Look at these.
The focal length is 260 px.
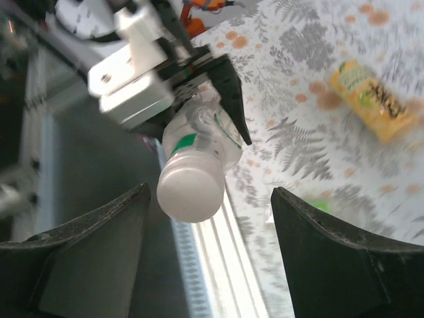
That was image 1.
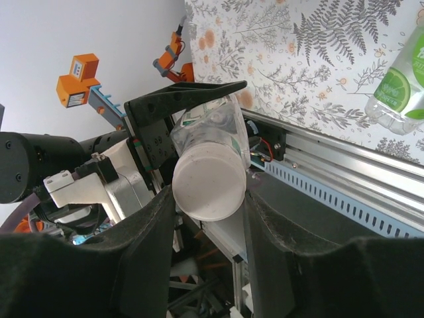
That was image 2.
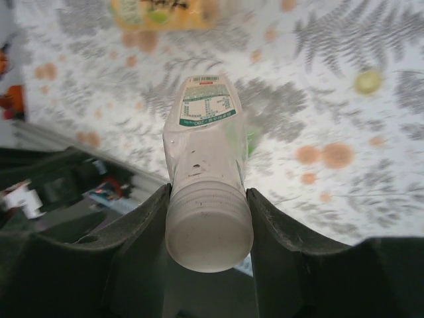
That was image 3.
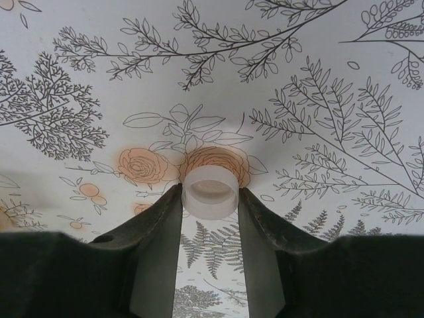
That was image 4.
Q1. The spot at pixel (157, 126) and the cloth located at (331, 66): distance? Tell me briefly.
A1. Close to 82mm.

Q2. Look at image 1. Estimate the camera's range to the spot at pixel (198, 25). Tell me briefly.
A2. Roughly 776mm.

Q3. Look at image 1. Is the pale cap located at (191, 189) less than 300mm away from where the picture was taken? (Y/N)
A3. Y

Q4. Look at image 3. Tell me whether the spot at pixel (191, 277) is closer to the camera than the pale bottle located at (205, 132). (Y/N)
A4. N

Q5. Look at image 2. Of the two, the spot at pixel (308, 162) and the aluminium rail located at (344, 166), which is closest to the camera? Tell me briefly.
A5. the aluminium rail located at (344, 166)

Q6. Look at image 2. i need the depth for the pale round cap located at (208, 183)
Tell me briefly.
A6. Approximately 134mm.

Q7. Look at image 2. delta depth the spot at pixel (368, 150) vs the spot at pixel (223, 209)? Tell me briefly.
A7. About 238mm.

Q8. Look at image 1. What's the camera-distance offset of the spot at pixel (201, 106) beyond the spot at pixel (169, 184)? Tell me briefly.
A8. Estimated 75mm.

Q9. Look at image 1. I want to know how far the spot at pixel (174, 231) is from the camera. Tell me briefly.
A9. Approximately 537mm.

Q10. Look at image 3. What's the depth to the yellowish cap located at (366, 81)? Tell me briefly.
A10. 336mm.

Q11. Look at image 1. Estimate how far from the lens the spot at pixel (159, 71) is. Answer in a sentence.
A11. The spot at pixel (159, 71) sits about 156mm away.

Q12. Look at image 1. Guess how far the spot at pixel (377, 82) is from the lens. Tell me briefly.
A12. Around 445mm.

